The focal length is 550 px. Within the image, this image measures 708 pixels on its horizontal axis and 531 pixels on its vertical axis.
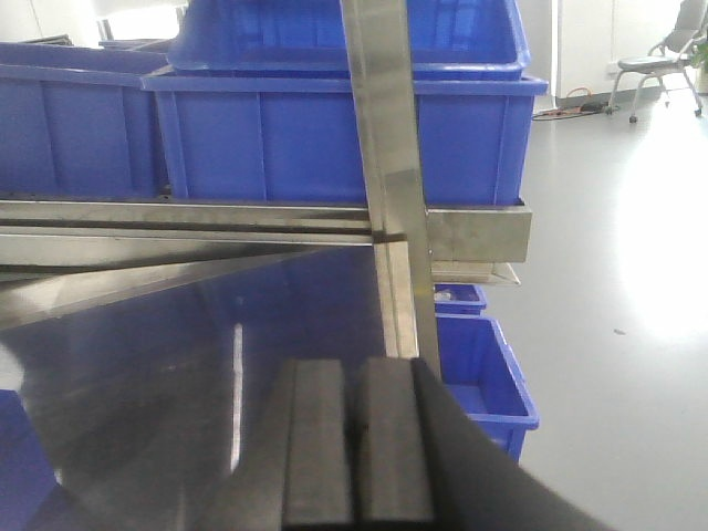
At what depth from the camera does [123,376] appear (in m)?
0.42

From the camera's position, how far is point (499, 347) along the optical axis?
3.648ft

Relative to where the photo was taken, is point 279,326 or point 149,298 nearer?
point 279,326

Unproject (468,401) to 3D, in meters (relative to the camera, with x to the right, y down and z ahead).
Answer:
(0.251, 0.343, 1.201)

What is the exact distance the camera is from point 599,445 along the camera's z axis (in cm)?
123.5

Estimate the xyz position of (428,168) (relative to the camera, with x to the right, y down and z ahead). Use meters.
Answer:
(0.090, -0.092, 0.658)

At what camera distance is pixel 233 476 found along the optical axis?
0.08m

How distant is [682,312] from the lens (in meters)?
1.67

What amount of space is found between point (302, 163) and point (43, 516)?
1.508 feet

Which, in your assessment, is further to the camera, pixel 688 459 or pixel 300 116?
pixel 688 459

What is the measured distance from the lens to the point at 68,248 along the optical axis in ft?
2.14

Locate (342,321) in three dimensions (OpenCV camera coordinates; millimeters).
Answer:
(-10, 66, 468)

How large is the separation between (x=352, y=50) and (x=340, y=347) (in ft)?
0.99

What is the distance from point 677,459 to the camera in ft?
3.82

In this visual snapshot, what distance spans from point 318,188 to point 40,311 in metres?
0.33

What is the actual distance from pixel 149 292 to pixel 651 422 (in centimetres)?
120.0

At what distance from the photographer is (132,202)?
2.216ft

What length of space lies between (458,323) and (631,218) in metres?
1.51

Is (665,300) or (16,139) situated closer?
(16,139)

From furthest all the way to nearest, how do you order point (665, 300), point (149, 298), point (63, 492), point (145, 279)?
point (665, 300) → point (145, 279) → point (149, 298) → point (63, 492)

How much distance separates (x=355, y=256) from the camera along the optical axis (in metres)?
0.60

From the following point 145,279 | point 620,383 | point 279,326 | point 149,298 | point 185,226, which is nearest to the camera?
point 279,326
